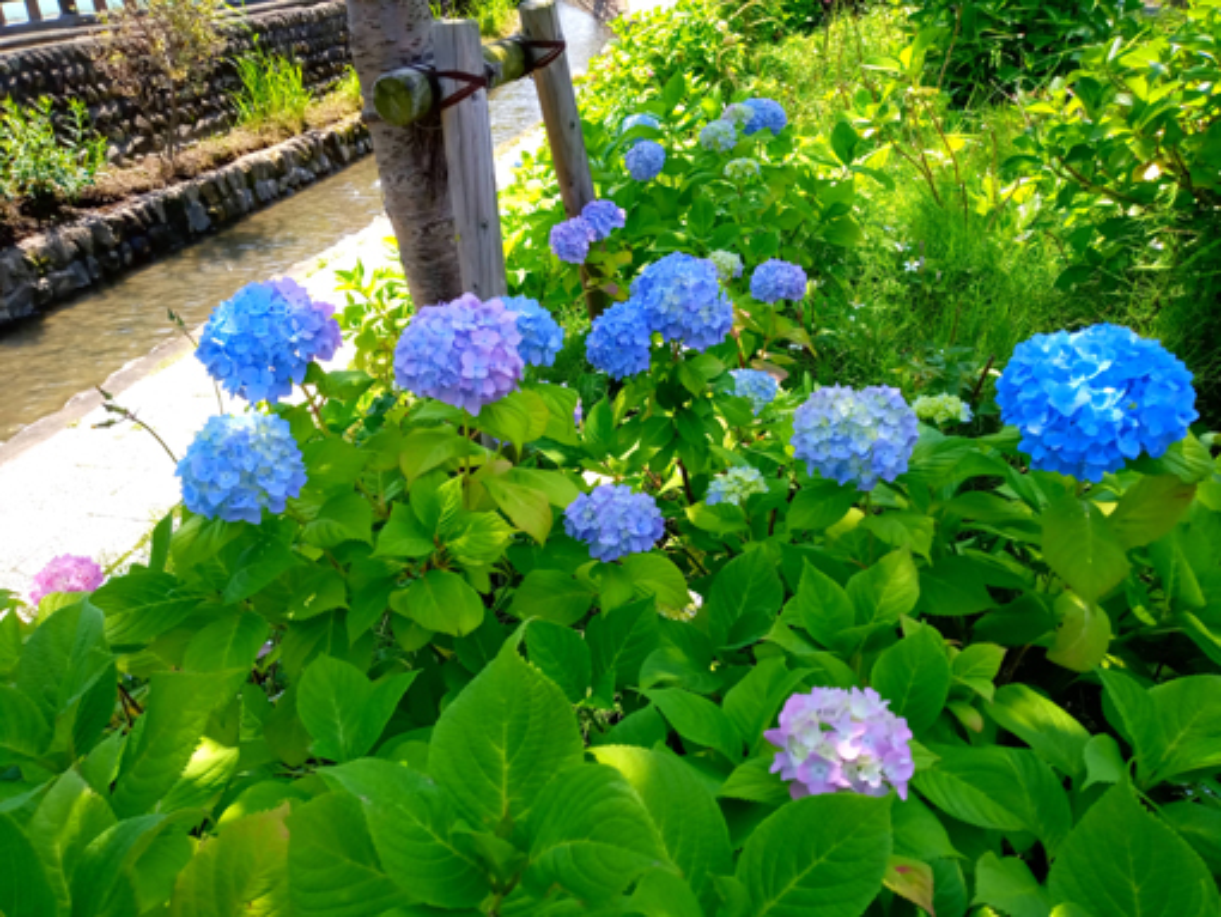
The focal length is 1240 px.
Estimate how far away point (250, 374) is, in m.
1.443
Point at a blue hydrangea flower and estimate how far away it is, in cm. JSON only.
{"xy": [1095, 401], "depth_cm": 121.5}
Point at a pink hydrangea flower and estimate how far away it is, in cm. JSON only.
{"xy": [841, 743], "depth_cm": 98.1}
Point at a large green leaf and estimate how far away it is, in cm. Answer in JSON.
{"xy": [503, 743], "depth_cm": 83.8}
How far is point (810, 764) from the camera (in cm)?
99.0
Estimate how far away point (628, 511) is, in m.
1.431
